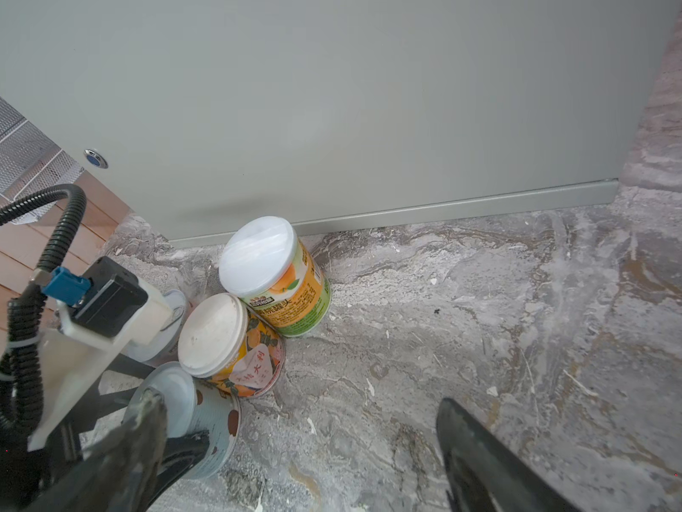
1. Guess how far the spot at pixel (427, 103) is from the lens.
The camera is 0.206m from the spot at pixel (427, 103).
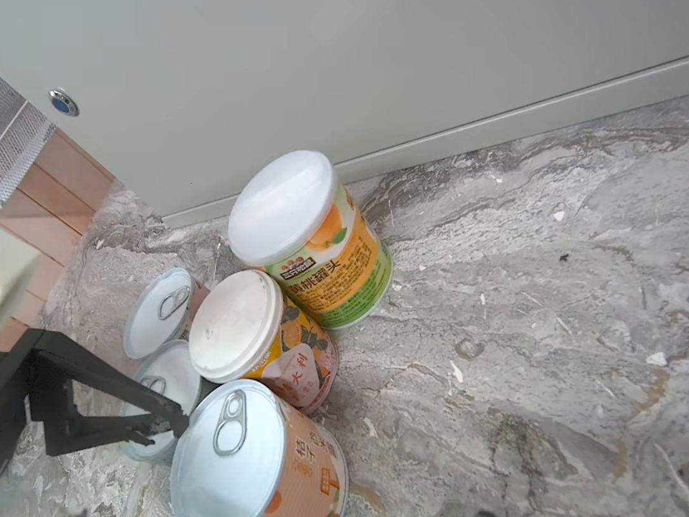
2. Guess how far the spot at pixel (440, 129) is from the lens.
The camera is 0.308m from the spot at pixel (440, 129).
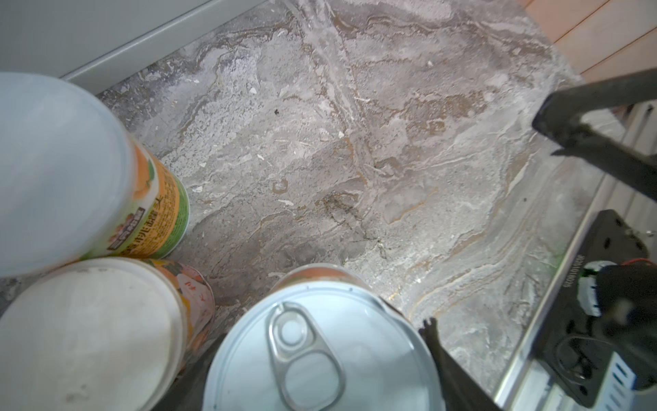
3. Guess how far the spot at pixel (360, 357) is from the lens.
The camera is 0.076m from the spot at pixel (360, 357).
